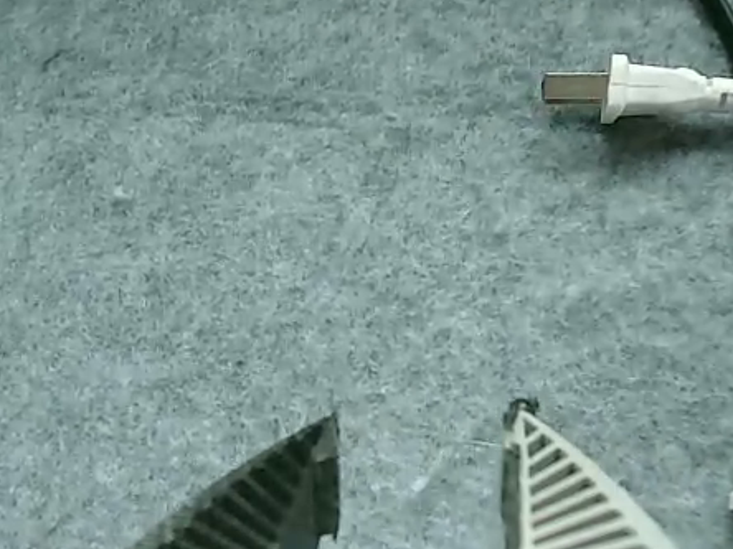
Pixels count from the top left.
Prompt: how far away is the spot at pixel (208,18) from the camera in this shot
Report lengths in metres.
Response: 0.244 metres.

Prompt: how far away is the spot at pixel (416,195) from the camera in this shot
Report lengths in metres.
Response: 0.207 metres.

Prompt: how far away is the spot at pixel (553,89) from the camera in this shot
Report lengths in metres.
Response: 0.188 metres.

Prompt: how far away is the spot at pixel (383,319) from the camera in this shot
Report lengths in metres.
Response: 0.199 metres.

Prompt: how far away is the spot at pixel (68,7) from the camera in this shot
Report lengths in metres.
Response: 0.261 metres.

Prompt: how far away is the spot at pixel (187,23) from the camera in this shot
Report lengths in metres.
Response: 0.246 metres.

